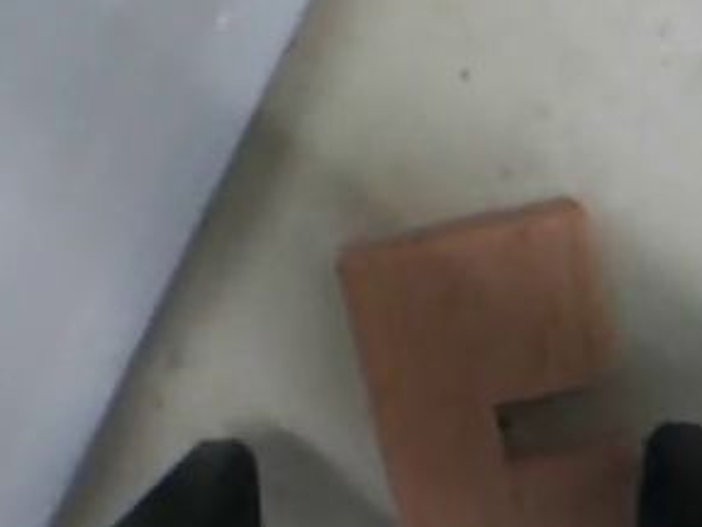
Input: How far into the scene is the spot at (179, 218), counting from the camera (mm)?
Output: 121 mm
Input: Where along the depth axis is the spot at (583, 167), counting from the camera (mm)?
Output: 121 mm
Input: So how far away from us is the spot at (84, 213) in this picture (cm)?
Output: 12.3 cm
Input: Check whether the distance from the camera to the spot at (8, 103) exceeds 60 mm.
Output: yes
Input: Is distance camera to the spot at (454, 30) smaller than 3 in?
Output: no
